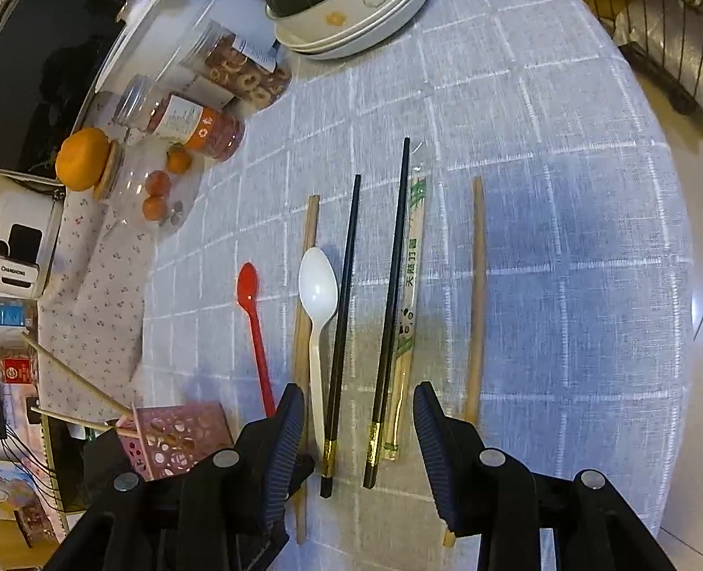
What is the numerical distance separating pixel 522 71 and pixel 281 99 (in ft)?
0.794

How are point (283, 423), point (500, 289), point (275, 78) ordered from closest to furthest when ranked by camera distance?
point (283, 423) < point (500, 289) < point (275, 78)

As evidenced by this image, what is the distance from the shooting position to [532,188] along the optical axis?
0.585 feet

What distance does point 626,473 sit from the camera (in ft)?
0.398

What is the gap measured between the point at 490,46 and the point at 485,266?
0.567 ft

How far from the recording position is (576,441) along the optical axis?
144mm

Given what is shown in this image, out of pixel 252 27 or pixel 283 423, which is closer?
pixel 283 423

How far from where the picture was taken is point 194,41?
256 millimetres

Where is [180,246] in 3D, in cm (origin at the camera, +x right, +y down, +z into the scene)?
(-22.0, -5.3, 40.6)

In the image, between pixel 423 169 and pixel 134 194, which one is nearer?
pixel 423 169

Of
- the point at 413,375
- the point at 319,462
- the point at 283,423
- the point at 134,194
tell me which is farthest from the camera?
the point at 134,194

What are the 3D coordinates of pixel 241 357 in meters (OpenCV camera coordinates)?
(-0.103, 0.066, 0.306)

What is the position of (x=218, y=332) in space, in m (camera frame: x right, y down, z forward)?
(-0.135, 0.046, 0.331)

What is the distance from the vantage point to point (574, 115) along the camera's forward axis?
0.534ft

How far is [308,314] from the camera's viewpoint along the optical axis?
261 millimetres

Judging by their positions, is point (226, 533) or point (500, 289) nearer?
point (226, 533)

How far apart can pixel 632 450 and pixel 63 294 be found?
843 millimetres

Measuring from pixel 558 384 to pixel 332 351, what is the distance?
155mm

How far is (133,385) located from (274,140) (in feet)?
2.374

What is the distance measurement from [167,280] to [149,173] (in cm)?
14.5

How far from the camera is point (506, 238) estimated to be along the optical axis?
0.185m

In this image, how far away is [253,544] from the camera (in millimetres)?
154

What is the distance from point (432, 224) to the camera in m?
0.214
